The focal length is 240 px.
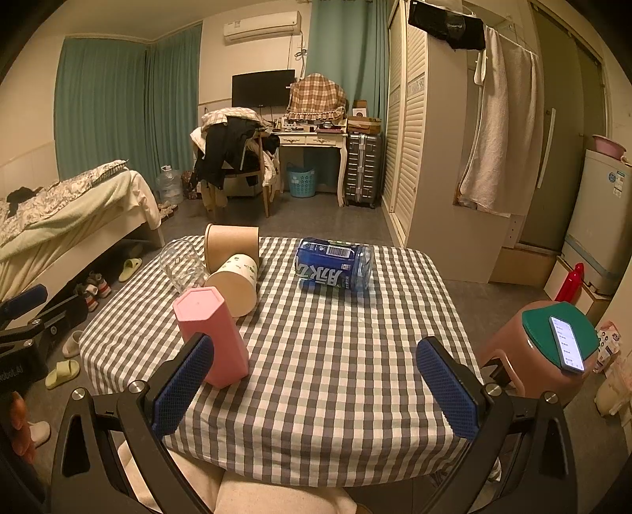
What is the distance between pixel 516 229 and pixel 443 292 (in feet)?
3.940

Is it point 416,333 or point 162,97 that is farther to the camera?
point 162,97

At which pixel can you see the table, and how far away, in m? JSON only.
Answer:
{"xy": [336, 375], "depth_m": 0.243}

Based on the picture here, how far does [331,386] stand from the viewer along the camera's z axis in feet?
0.760

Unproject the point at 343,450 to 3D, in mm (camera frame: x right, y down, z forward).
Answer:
(24, 169, 176)

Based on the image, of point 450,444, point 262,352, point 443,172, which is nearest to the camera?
point 450,444

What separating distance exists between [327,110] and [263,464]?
2.540 meters

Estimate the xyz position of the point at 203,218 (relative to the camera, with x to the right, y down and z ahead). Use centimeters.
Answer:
(-101.5, -42.3, 199.6)

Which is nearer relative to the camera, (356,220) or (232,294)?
(232,294)

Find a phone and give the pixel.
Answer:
(567, 343)

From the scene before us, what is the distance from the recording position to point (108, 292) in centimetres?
102.8

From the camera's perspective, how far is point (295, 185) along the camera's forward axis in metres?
2.428

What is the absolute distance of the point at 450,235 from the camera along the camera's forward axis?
112.4 centimetres

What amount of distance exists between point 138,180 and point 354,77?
2179 mm

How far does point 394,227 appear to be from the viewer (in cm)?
163.0

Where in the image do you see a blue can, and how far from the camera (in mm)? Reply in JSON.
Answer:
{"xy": [334, 263], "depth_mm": 341}

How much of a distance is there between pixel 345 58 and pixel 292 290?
2.624 metres

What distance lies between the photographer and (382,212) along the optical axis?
2.172 metres

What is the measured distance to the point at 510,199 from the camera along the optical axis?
0.922 m

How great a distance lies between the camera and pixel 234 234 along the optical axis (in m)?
0.372

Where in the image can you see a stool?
(544, 348)
